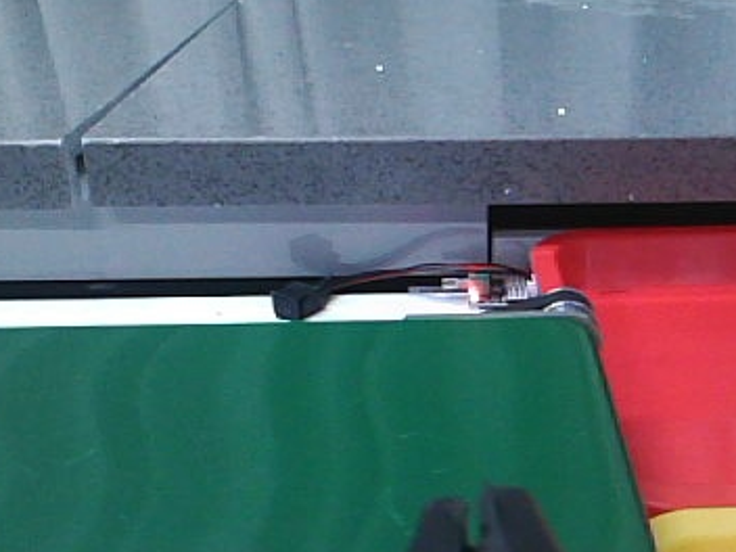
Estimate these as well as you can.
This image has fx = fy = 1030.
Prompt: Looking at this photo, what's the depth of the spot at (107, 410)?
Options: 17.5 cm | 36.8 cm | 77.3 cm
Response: 36.8 cm

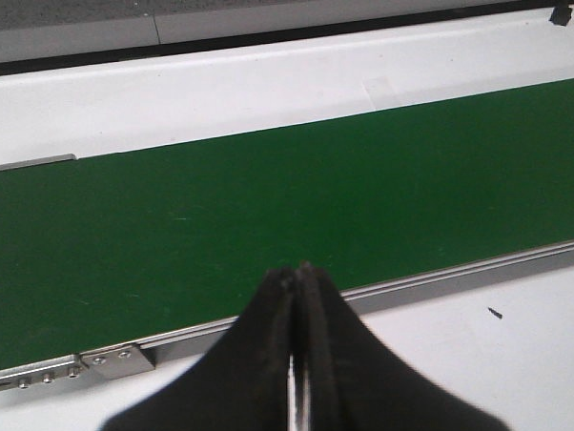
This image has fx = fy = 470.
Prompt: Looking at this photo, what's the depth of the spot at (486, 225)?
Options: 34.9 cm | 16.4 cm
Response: 34.9 cm

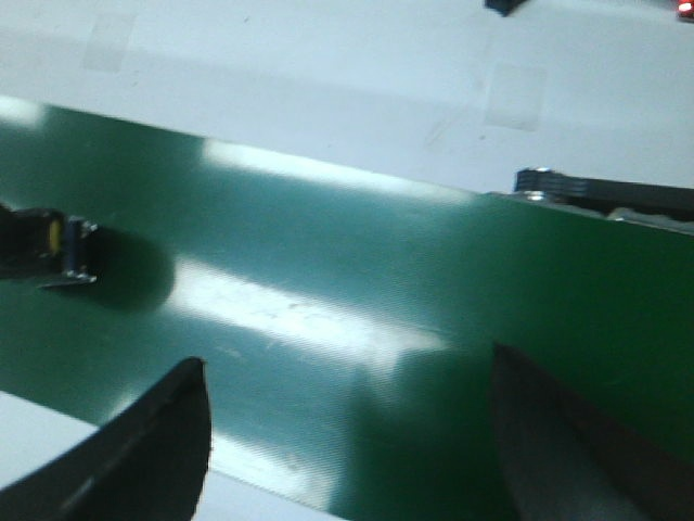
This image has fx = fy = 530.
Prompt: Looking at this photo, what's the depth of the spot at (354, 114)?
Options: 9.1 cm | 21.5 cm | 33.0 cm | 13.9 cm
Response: 33.0 cm

